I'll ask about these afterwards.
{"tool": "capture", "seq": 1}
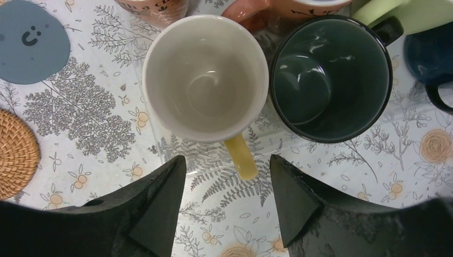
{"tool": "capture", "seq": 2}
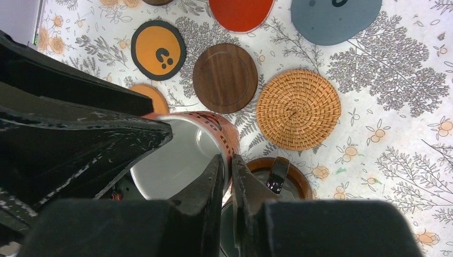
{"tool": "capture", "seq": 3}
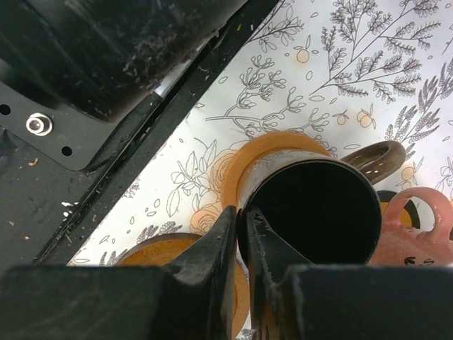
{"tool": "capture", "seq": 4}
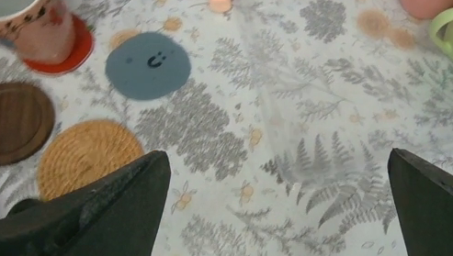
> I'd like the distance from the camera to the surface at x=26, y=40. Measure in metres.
0.386 m
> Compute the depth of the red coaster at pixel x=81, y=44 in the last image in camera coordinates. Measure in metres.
0.458 m
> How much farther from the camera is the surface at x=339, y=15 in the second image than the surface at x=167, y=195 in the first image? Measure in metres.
0.145 m
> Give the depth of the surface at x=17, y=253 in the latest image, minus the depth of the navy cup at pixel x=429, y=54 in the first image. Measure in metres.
-0.150 m
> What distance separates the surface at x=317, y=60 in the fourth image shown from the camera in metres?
0.447 m
